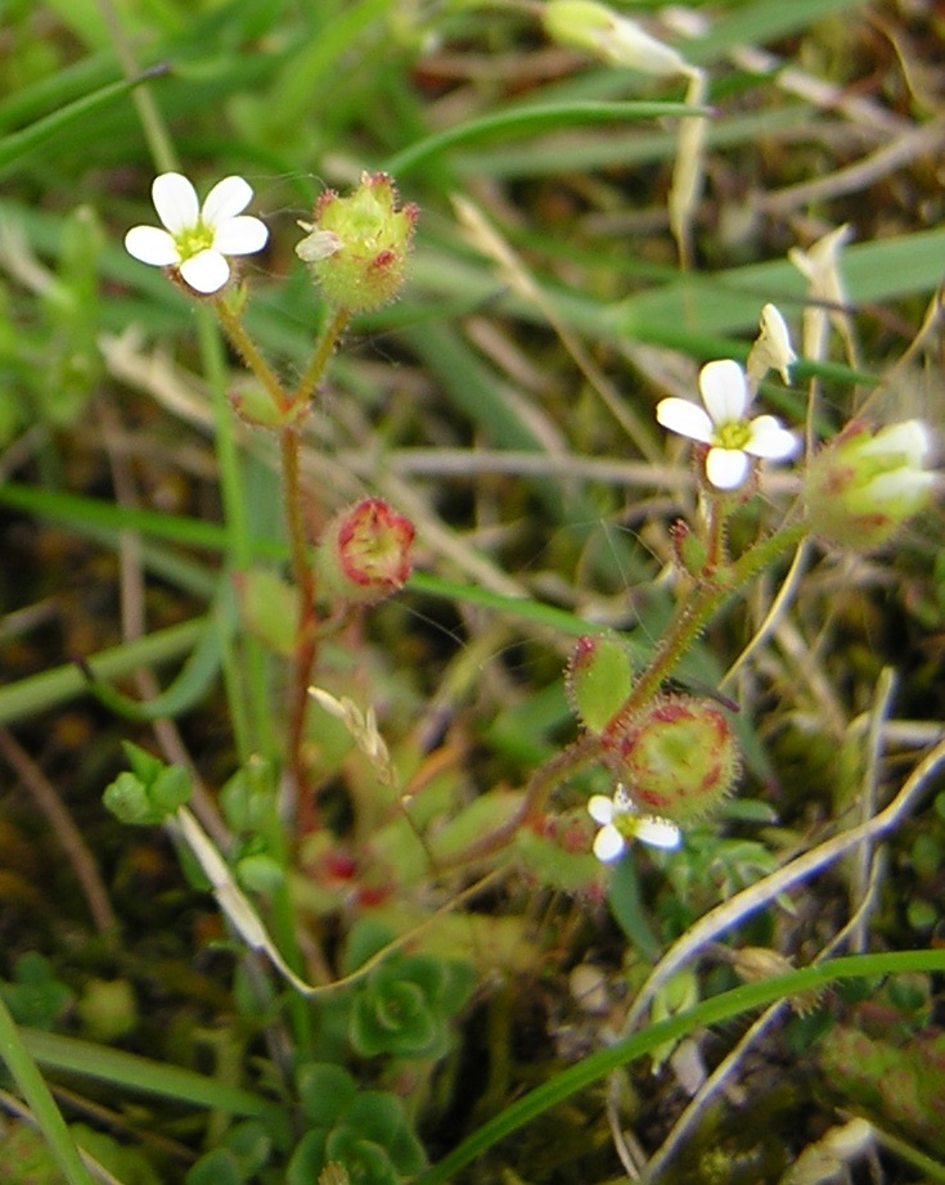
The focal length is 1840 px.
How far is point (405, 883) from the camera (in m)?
0.07
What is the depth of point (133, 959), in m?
0.08
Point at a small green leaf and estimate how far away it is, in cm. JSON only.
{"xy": [599, 680], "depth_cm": 6.5}
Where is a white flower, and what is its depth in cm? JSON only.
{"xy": [198, 230], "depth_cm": 6.5}
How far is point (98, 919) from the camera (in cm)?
7.8
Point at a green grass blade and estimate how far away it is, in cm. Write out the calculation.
Pixel: (527, 127)
Edges: (381, 166), (702, 109)
Apparent span = sqrt((702 - 381)**2 + (166 - 109)**2) = 326 px
True span ~ 1.3 cm
Distance from the camera = focal length * true span / apparent span = 1840 * 1.3 / 326 = 7.3 cm
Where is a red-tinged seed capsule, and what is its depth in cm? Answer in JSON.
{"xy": [674, 756], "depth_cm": 6.1}
